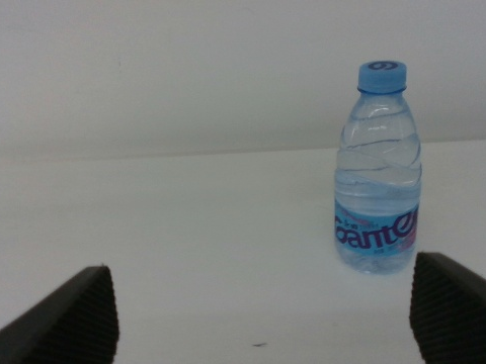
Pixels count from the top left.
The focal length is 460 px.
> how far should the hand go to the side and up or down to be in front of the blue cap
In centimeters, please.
right by 8.3 and up by 3.5
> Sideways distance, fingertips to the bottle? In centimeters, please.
right by 8.8
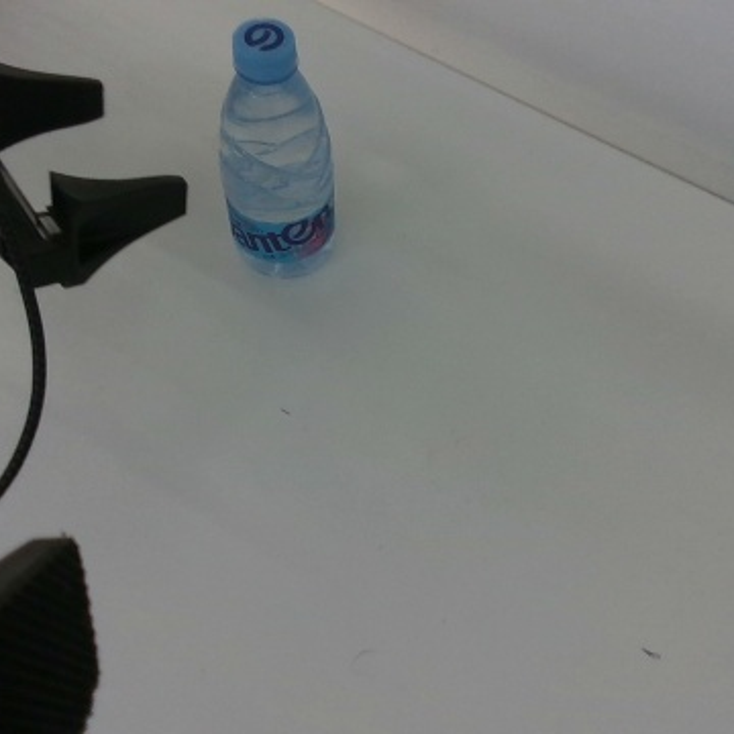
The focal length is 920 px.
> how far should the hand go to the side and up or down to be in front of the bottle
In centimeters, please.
left by 7.0 and up by 1.2
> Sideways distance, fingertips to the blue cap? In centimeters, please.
left by 7.3
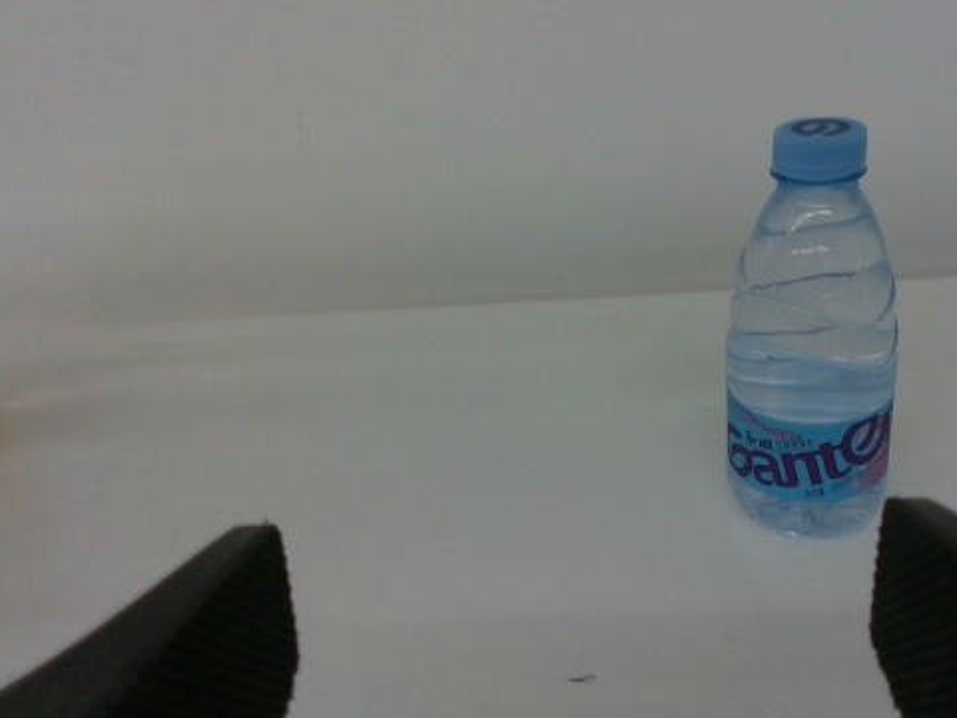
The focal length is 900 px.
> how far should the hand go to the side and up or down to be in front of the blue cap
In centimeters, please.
right by 8.4 and up by 3.6
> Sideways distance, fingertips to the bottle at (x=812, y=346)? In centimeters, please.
right by 8.9
